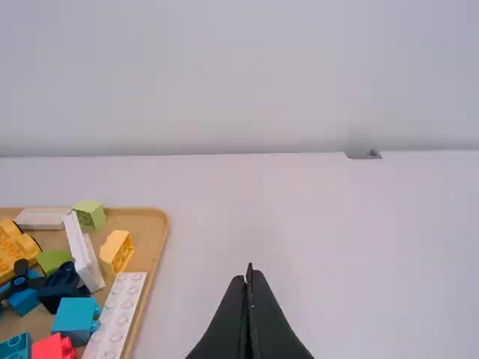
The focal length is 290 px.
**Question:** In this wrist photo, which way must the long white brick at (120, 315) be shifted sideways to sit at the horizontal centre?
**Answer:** Right.

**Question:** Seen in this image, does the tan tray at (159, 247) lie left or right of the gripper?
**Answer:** Left.

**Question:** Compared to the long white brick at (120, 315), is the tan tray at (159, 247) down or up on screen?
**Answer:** Up.

